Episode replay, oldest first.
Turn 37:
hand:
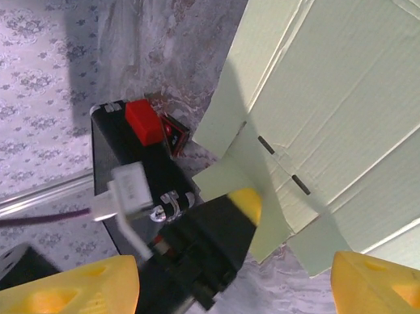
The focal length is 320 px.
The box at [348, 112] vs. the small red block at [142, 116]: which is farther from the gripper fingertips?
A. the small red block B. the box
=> A
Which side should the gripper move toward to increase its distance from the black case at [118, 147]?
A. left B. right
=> B
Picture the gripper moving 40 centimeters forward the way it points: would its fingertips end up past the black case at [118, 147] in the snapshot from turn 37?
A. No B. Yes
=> B
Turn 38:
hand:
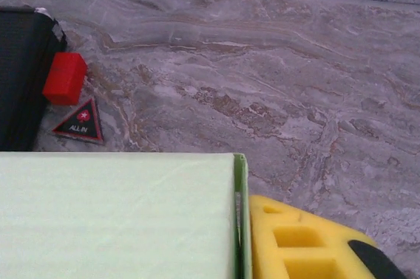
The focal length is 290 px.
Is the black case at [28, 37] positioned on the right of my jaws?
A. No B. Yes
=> A
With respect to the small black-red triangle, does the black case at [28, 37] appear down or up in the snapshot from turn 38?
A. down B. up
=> B
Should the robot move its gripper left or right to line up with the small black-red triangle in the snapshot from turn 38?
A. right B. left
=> B
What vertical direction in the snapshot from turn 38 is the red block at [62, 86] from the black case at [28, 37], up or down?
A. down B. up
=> A
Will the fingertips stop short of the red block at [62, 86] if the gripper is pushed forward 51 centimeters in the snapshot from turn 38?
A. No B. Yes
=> A
